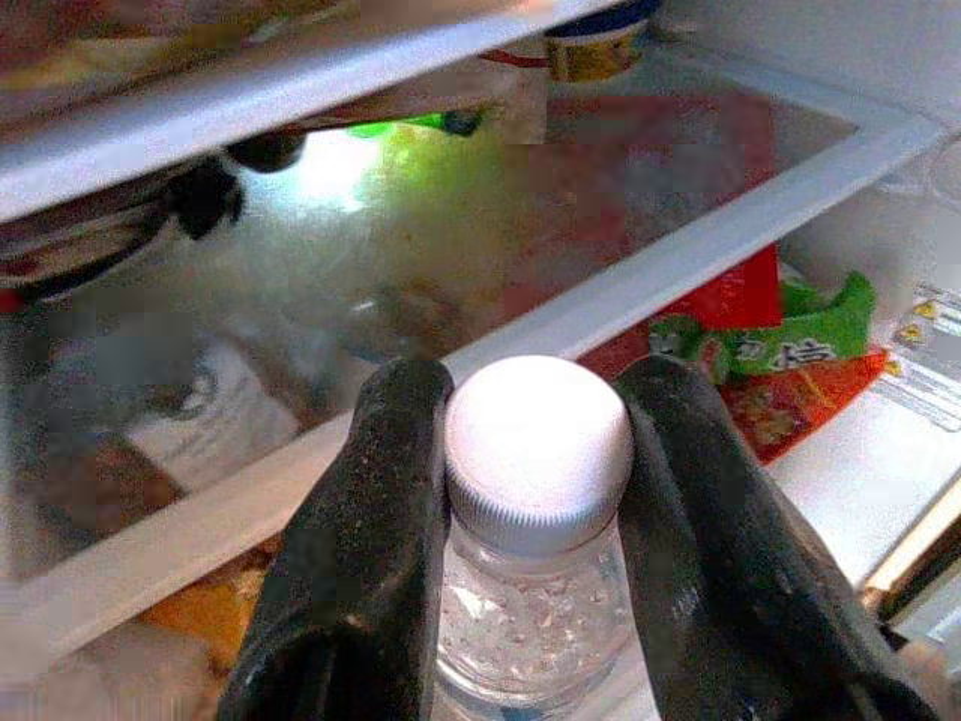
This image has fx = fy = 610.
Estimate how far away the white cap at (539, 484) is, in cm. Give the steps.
Actual span ≈ 2.8 cm
Endpoints: (539, 356), (539, 555)
Span in pixels = 555 - 356 = 199 px
Distance from the camera = focal length × actual span / span in pixels = 610 × 2.8 / 199 = 8.6 cm
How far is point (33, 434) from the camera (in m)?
0.31
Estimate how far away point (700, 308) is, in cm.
40.0
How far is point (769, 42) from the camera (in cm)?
43.6
